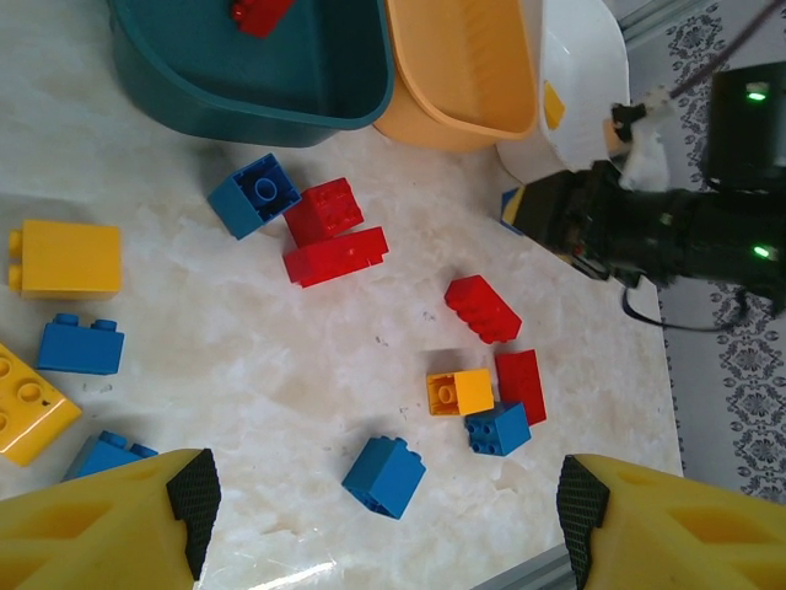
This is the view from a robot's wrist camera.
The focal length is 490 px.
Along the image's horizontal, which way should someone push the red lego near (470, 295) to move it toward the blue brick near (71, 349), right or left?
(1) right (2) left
2
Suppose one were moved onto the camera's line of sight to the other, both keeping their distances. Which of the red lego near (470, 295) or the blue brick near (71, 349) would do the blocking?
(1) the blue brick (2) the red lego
1
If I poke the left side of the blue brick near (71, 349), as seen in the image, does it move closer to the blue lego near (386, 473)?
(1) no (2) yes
2
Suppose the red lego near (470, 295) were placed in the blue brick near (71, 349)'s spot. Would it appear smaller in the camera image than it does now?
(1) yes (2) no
2
